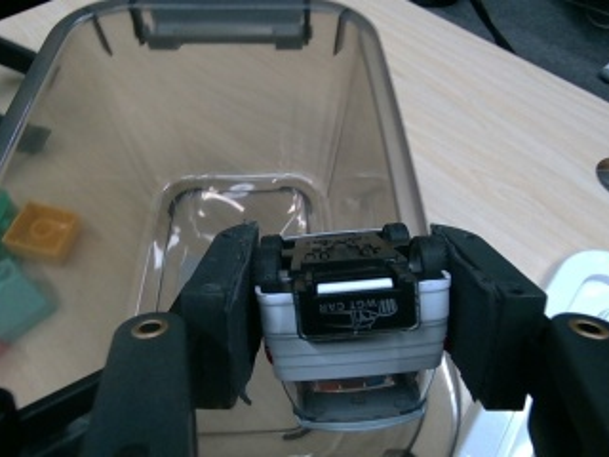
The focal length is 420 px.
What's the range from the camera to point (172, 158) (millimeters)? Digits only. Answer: 309
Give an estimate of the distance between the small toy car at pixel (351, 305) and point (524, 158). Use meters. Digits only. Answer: 0.326
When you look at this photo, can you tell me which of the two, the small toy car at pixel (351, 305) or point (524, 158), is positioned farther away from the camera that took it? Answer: point (524, 158)
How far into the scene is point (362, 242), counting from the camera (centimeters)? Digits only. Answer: 9.2
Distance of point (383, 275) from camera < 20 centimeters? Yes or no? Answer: Yes.
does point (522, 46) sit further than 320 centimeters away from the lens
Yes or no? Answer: No.
